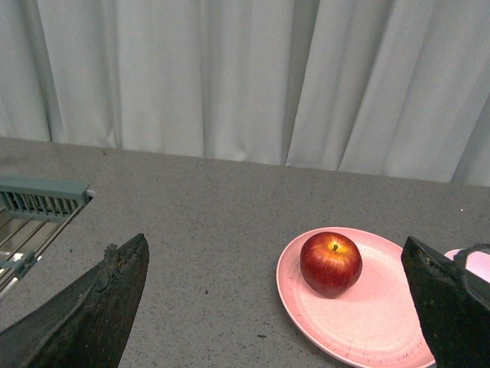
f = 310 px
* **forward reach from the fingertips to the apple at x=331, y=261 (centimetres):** 20.8
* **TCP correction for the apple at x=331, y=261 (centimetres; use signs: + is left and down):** [-9.9, 20.2]
